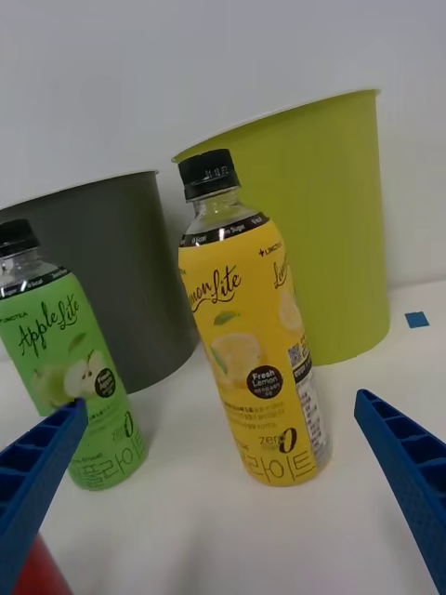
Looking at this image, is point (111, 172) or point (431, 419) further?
point (111, 172)

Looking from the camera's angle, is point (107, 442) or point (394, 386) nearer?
point (107, 442)

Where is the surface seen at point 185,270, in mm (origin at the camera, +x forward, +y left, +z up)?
(201, 20, 16)

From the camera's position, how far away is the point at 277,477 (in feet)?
0.757

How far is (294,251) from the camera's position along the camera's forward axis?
317mm

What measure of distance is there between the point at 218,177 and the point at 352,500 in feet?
0.653

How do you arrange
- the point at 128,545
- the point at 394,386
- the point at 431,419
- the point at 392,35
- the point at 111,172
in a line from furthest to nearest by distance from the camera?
the point at 111,172 > the point at 392,35 > the point at 394,386 > the point at 431,419 > the point at 128,545

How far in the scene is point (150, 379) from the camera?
1.380 feet

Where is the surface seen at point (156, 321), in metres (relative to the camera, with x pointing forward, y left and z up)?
(0.412, 0.074, -0.026)

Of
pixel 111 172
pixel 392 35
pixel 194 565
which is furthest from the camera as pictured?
pixel 111 172

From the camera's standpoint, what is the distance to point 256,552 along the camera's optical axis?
19.8 centimetres

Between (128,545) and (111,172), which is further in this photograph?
(111,172)

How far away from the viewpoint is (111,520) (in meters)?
0.248

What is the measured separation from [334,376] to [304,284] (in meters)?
0.089

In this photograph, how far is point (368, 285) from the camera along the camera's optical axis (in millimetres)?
343

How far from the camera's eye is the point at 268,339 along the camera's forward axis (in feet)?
0.659

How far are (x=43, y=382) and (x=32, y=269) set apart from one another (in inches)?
3.08

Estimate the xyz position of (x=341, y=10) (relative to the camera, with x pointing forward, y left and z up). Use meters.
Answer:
(0.399, -0.132, 0.319)

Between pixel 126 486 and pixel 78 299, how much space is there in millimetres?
146

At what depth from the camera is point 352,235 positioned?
31.9 cm

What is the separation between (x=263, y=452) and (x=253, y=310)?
9.4cm

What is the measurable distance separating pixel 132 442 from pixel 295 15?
1.569 ft

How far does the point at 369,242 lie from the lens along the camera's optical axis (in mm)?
331
